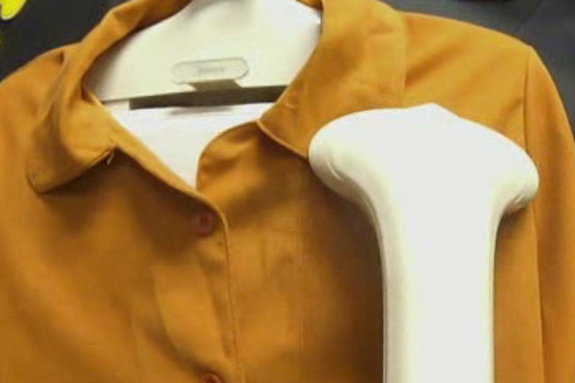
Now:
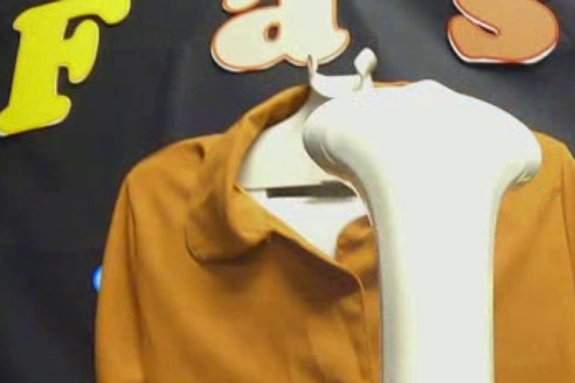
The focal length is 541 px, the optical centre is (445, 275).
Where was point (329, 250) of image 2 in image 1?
[189, 175]
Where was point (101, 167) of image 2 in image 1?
hidden
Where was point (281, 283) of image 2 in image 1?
[127, 218]
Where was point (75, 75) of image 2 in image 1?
[7, 11]
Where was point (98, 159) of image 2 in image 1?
hidden
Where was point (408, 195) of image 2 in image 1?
moved
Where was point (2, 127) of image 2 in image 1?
out of view
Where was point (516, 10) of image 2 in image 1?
out of view
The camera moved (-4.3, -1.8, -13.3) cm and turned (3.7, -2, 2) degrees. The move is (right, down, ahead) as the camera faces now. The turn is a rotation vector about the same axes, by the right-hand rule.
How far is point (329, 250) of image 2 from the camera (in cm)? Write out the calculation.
In image 1: (189, 175)
Lens distortion: too large to triangulate
Depth by eye: about 40.0 cm
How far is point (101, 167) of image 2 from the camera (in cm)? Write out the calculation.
In image 1: hidden, so can't triangulate
Depth by eye: about 75.1 cm
